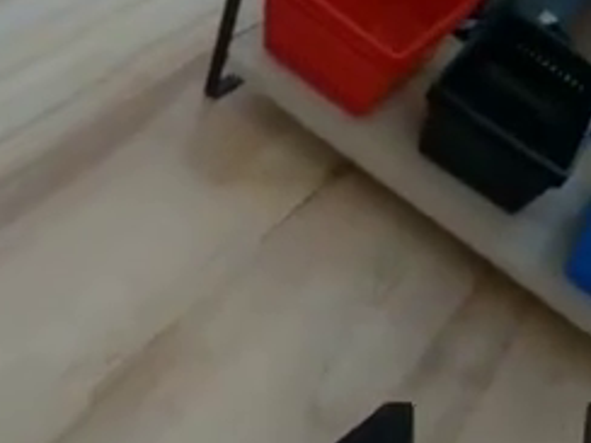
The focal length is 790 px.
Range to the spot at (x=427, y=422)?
Approx. 49.6 centimeters.
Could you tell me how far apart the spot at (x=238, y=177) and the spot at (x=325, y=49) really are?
Approx. 10.9 centimeters.
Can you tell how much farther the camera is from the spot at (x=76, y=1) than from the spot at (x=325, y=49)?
Approx. 8.8 centimeters.
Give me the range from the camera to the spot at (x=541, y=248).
Approx. 56.9 centimeters.
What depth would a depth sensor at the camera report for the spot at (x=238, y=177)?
Approx. 58.3 centimeters.
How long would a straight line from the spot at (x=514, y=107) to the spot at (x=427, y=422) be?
Approx. 27.0 centimeters.
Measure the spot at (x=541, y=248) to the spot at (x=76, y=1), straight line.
Approx. 39.7 centimeters.
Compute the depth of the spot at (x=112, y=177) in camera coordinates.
Approx. 55.0 centimeters.
